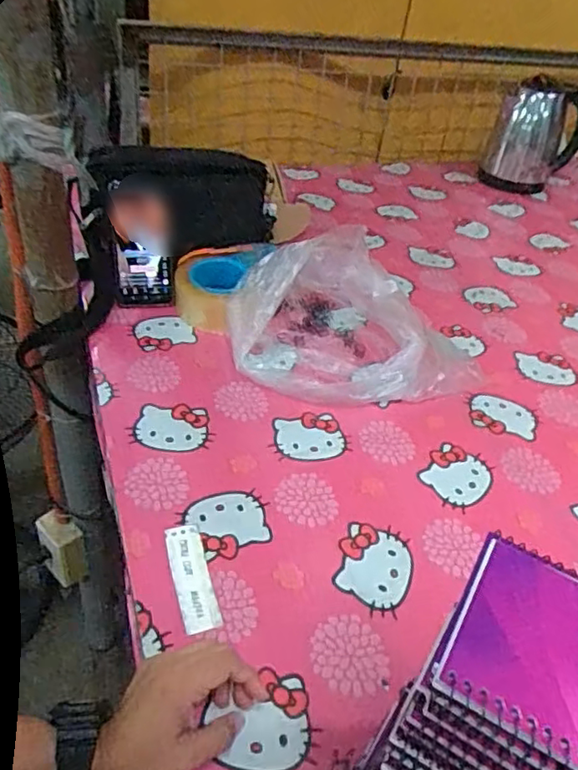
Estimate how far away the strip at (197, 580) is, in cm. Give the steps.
Endpoints: (177, 526), (206, 632)
Real span ≈ 9.7 cm
Apparent span = √((206 − 177)² + (632 − 526)²) = 110 px
Focal length ≈ 610 px
Depth = focal length × real span ÷ apparent span = 610 × 9.7 ÷ 110 = 53.8 cm
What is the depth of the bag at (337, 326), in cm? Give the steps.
Endpoints: (233, 359), (472, 361)
Real span ≈ 31.0 cm
Apparent span = √((472 − 233)² + (361 − 359)²) = 239 px
Depth = focal length × real span ÷ apparent span = 610 × 31.0 ÷ 239 = 79.1 cm
